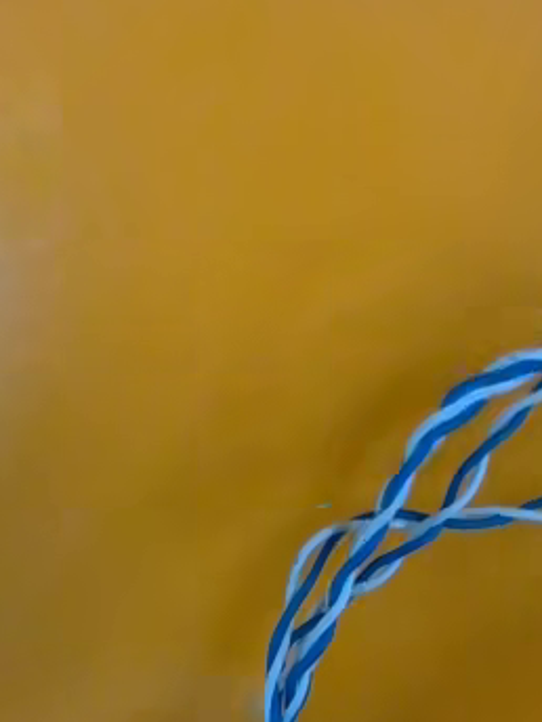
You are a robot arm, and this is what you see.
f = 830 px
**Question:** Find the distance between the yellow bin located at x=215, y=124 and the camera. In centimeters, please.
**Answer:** Somewhere near 9 cm.

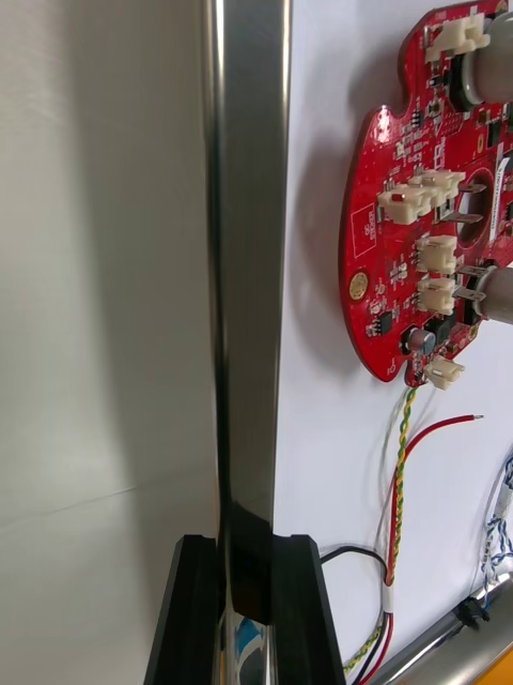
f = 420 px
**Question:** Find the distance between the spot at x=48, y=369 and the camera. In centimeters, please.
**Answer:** Somewhere near 11 cm.

